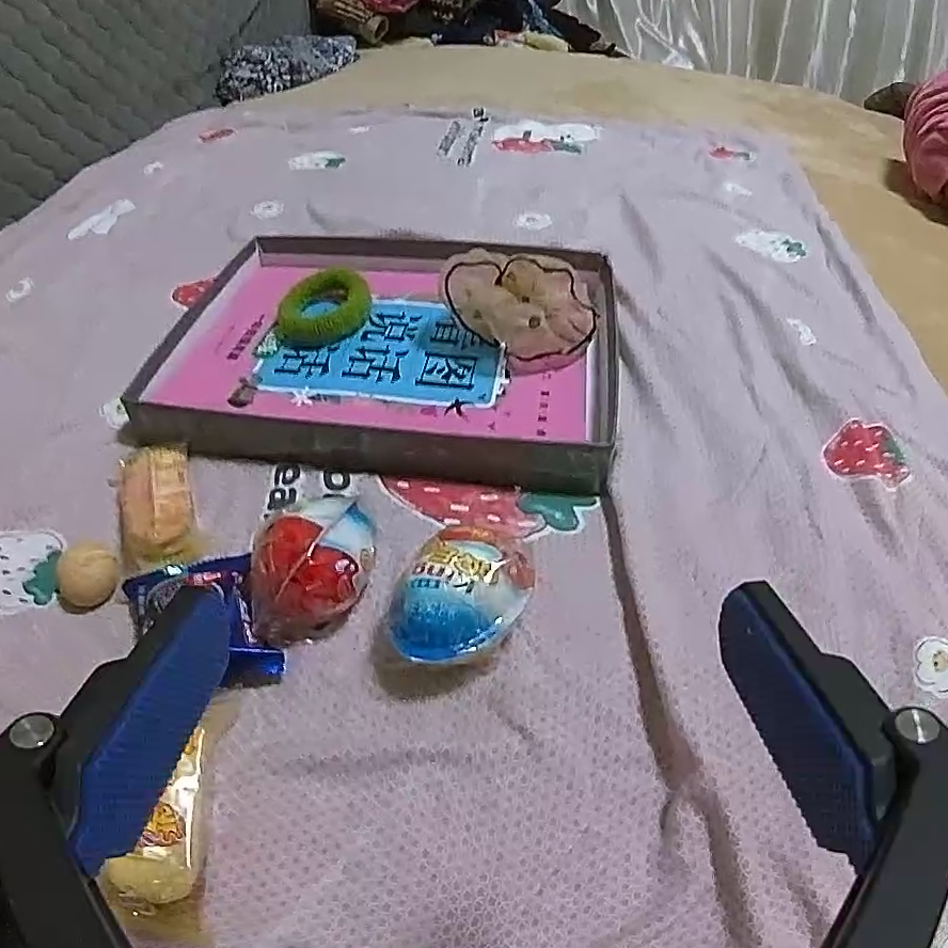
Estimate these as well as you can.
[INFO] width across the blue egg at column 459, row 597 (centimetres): 4.6
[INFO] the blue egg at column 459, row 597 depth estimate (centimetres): 24.2
